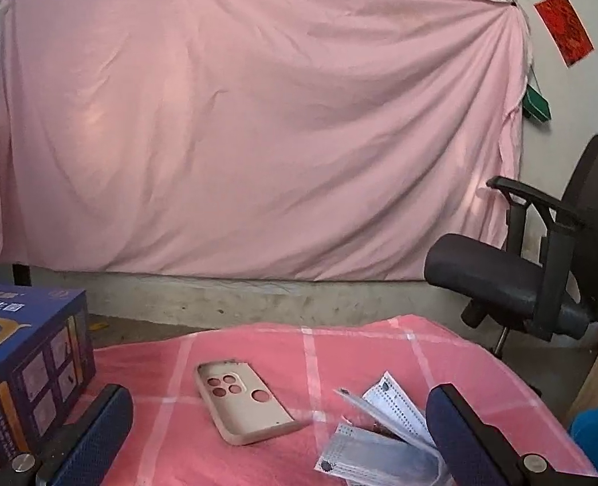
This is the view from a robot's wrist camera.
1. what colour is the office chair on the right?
the chair is black.
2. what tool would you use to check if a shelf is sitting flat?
a spirit level
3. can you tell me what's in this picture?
a phone case and some face masks lie on a checked cloth between two gripper fingers, with a box on the left, a chair on the right and a big cloth hanging at the back.
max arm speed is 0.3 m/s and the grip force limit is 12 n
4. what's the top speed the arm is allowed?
0.3 m/s
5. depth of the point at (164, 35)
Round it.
Looks like 0.93 m.
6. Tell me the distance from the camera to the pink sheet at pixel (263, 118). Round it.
It's about 1.04 m away.
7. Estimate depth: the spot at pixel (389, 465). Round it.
Depth: 0.16 m.
